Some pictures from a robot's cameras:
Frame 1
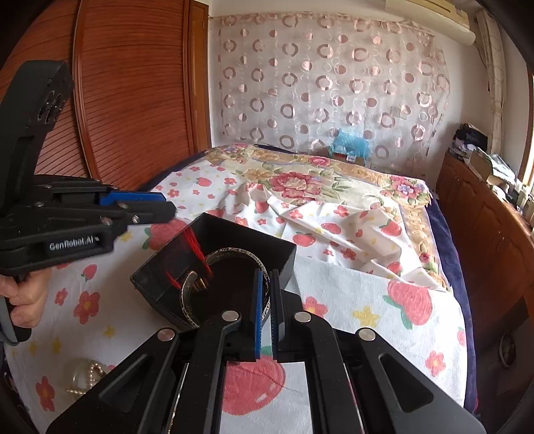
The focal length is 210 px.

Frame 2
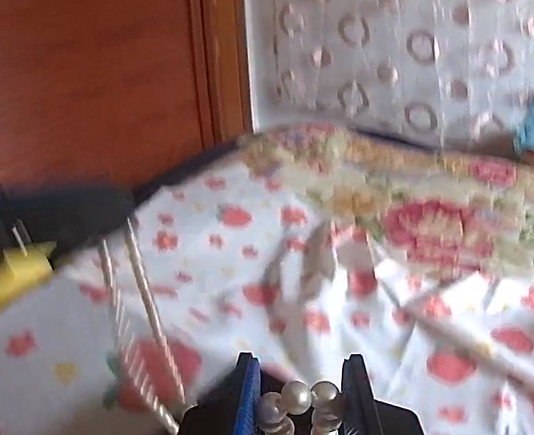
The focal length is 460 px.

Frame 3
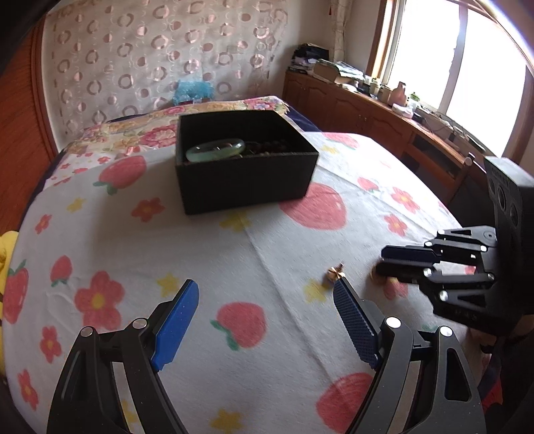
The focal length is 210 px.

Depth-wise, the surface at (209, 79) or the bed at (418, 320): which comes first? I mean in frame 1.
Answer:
bed at (418, 320)
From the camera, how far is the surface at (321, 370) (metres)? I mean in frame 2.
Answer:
0.62
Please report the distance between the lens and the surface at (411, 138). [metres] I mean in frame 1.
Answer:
1.40
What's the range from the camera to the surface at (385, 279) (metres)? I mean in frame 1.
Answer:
0.24
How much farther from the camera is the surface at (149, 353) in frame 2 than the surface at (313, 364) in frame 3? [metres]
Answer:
0.25
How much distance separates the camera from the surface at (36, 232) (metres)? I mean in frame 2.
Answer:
0.12
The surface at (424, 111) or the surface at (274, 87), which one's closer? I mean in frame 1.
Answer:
surface at (424, 111)
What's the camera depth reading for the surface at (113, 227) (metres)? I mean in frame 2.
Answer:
0.14
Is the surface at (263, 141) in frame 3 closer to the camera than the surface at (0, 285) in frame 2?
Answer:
Yep
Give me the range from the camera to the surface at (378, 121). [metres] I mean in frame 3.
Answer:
1.12
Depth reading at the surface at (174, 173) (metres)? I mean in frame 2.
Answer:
1.19
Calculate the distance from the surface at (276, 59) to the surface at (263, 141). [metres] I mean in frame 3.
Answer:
2.06
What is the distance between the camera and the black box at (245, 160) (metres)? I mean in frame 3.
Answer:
0.16
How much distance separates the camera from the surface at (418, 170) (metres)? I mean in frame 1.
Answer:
1.52
